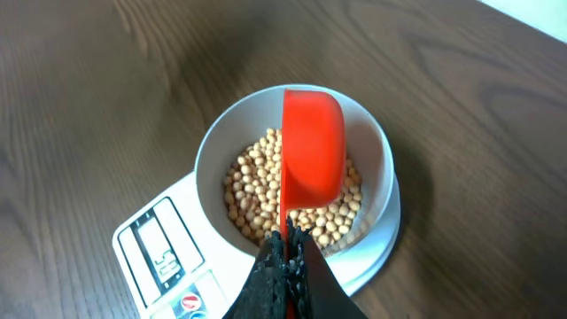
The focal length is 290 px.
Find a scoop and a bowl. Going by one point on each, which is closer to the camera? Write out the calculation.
Scoop: at (312, 145), depth ~ 12.7 cm
Bowl: at (372, 151), depth ~ 18.4 cm
Compare the depths: 12.7 < 18.4
Closer: scoop
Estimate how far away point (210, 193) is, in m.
0.184
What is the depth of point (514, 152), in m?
0.248
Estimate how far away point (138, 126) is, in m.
0.313
